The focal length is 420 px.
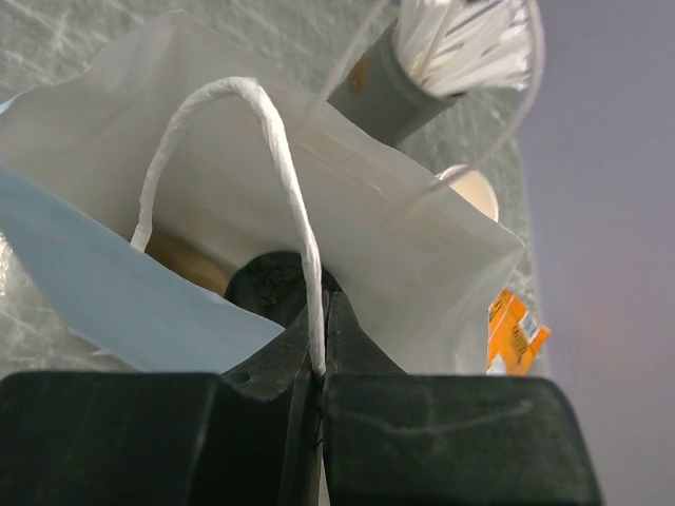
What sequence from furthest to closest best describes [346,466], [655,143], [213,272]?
[655,143] > [213,272] > [346,466]

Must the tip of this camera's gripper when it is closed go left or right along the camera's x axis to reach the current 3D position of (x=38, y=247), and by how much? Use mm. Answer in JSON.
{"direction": "left", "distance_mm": 143}

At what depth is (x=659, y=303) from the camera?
51.2cm

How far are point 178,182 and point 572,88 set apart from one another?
60.9 centimetres

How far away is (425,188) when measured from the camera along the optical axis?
0.236 meters

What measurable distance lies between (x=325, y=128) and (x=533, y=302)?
545 mm

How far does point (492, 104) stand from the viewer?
2.299 feet

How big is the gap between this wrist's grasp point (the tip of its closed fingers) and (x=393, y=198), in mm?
117

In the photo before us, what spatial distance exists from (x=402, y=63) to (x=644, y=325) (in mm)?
447

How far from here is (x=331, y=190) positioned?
0.259 metres

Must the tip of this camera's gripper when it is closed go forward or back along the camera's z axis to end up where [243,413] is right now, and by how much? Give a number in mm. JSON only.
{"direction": "back", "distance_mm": 107}

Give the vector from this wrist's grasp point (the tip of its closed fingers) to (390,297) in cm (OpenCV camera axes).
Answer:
(3.8, 1.6, 15.4)

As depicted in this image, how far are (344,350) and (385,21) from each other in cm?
64.5

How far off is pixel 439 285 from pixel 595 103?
507 mm

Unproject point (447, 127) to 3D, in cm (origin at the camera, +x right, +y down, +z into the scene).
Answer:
(15.7, -19.1, 63.7)

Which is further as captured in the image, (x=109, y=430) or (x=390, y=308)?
(x=390, y=308)

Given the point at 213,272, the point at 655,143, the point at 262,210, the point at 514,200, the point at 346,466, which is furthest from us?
the point at 514,200

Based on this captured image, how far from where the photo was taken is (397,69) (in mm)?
403

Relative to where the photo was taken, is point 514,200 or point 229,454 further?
point 514,200

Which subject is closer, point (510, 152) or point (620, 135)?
point (620, 135)

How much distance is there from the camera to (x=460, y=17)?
1.416 feet

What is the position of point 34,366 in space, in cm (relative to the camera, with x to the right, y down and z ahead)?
(-25.9, 9.6, 34.1)

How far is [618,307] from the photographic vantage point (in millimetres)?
556

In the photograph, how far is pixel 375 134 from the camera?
0.487 metres

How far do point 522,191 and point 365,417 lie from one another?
0.734 meters

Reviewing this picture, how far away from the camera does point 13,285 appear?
1.133 ft

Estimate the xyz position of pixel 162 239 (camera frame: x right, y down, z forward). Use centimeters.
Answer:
(-14.8, -0.9, 33.6)
